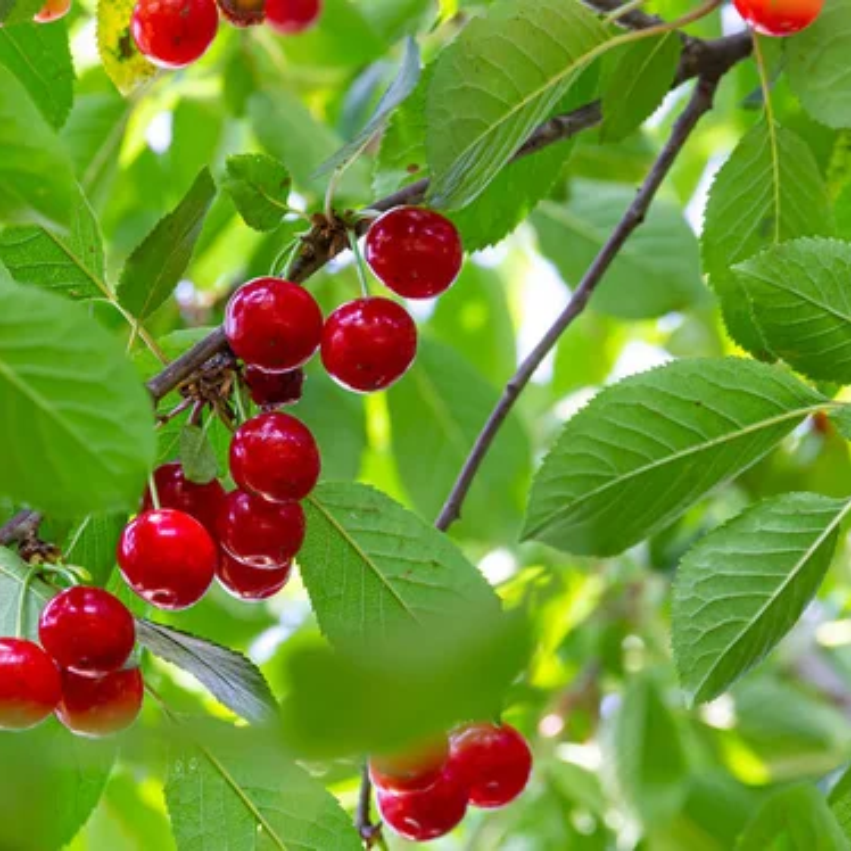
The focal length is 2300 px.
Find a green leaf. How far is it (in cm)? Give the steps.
Pixel: (658, 449)
Edges: (522, 533), (790, 376)
Apparent size = √((790 − 522)² + (533 − 376)²) = 311 px
True size ≈ 6.4 cm
Distance from the camera = focal length × true size ÷ apparent size = 2300 × 6.4 ÷ 311 = 47.3 cm
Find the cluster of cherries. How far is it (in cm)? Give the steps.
Pixel: (451, 779)
Edges: (378, 808), (529, 747)
Apparent size = √((529 − 378)² + (808 − 747)²) = 163 px
True size ≈ 3.5 cm
Distance from the camera = focal length × true size ÷ apparent size = 2300 × 3.5 ÷ 163 = 49.4 cm
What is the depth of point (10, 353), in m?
0.366
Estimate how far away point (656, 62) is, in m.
0.515
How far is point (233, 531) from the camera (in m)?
0.437
